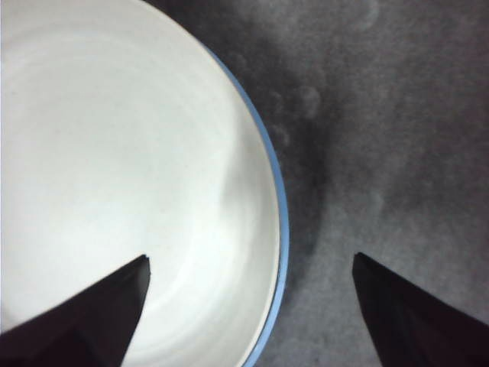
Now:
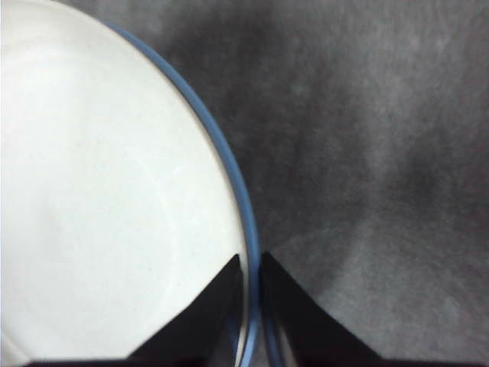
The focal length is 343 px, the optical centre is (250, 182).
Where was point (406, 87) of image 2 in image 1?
out of view
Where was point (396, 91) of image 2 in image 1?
out of view
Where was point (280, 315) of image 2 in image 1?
on the gripper
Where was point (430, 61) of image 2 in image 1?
out of view
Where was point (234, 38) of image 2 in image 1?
out of view
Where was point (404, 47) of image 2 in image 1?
out of view
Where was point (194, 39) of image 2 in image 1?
out of view
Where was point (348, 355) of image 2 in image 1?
on the gripper
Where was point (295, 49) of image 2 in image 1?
out of view
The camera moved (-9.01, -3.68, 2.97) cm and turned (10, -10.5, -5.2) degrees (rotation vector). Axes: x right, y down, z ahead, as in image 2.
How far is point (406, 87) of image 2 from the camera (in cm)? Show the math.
In image 1: out of view, so can't triangulate
Depth ≈ 16.6 cm
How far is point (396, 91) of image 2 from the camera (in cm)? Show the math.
In image 1: out of view, so can't triangulate
Depth ≈ 16.8 cm
